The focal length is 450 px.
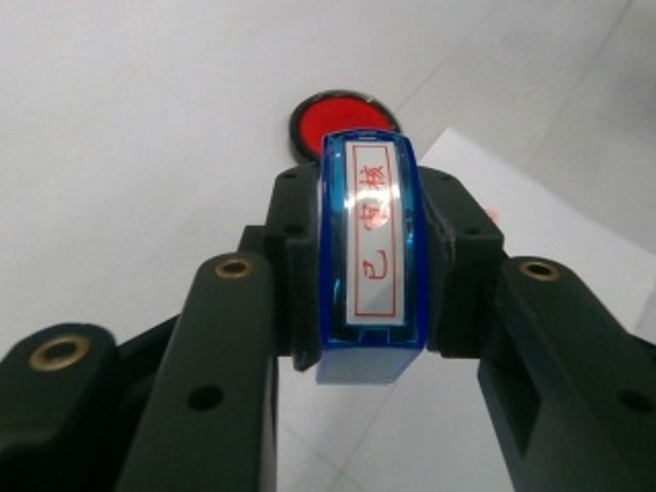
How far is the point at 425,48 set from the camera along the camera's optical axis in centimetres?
33.7

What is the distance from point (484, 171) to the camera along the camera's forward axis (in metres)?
0.28

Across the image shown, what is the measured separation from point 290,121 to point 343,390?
15.5 centimetres

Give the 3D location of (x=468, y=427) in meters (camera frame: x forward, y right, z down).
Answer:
(0.195, 0.062, 0.080)

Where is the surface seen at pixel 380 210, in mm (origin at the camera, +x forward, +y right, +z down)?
(97, 11, -8)

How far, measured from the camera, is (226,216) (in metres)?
0.24

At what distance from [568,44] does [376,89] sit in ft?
0.61

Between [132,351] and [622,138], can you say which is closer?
[132,351]

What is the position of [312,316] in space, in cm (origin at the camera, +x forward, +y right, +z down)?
(9.1, -0.3, 1.4)

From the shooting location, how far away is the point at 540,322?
0.218 feet

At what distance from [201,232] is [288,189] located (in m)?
0.14

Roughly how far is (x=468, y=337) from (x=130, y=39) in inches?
12.26

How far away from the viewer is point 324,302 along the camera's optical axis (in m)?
0.09

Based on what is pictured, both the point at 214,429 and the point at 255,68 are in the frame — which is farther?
the point at 255,68

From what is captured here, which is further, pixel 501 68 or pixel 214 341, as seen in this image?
pixel 501 68

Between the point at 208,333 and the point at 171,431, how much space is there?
0.055ft

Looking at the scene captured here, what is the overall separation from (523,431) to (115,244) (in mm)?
206

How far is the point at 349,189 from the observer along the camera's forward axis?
0.10 meters

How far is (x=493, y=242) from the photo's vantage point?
0.08 metres

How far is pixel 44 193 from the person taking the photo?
232 mm

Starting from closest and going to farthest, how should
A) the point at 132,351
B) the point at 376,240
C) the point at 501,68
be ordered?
the point at 132,351
the point at 376,240
the point at 501,68

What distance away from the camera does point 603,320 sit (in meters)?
0.07

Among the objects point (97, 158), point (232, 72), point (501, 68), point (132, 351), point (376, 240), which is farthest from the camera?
point (501, 68)
